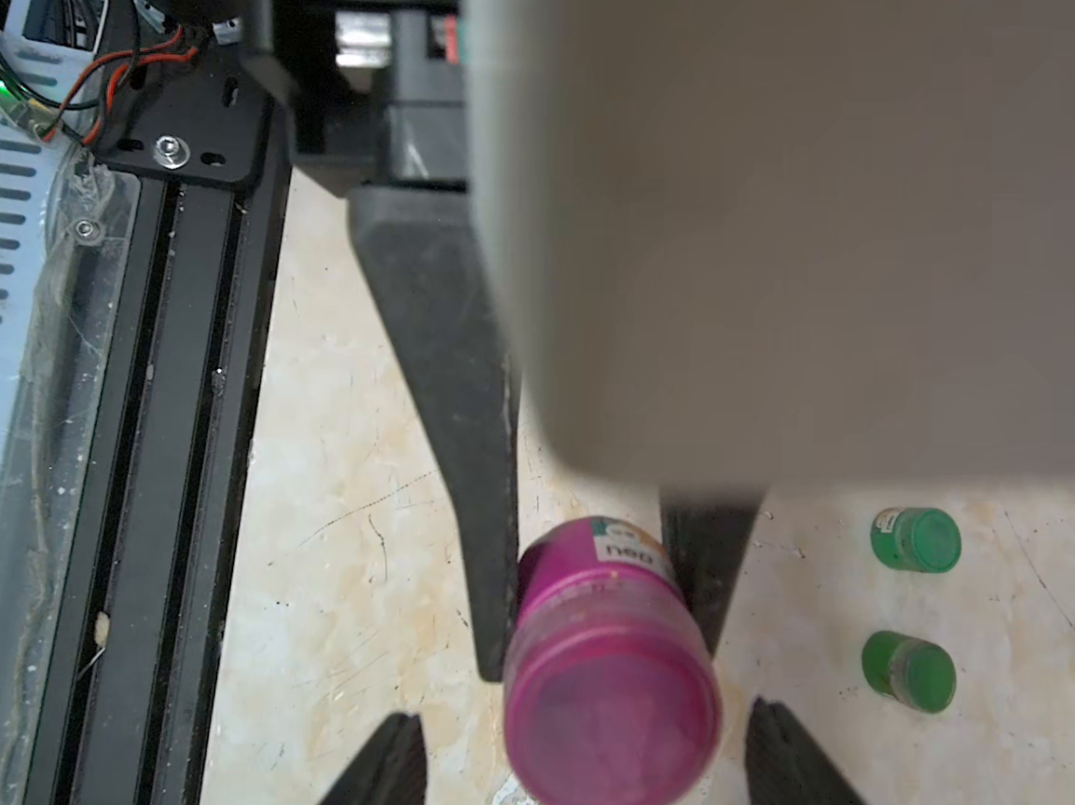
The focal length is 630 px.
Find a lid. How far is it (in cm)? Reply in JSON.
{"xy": [610, 739], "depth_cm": 9.4}
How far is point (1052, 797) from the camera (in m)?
0.378
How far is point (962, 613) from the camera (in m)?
0.384
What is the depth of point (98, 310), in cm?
28.8
